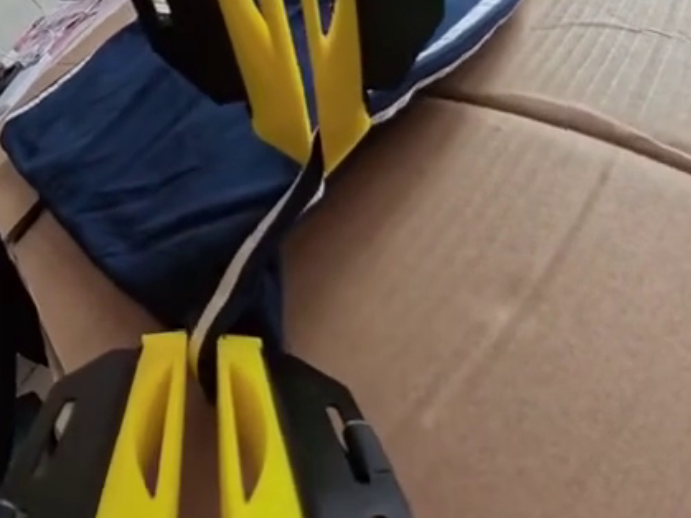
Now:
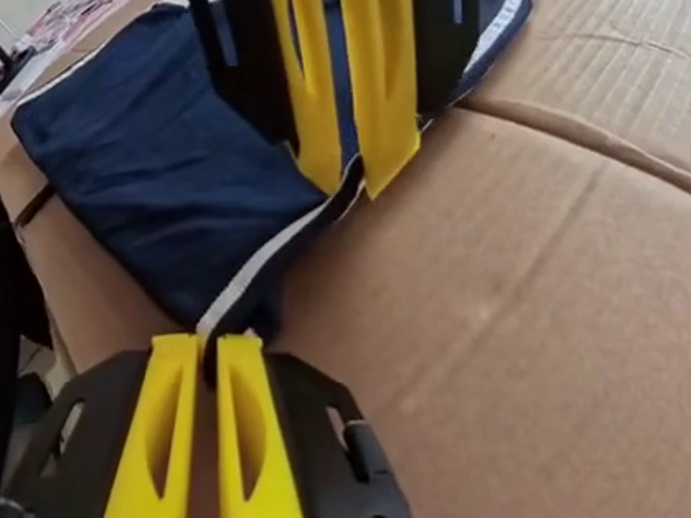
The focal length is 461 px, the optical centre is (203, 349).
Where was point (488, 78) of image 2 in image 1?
[483, 65]
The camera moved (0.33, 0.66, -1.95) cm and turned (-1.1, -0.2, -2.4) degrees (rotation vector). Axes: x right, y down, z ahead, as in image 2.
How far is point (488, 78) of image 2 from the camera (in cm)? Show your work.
In image 1: (483, 65)
Lens distortion: too large to triangulate
Depth ≈ 35.7 cm
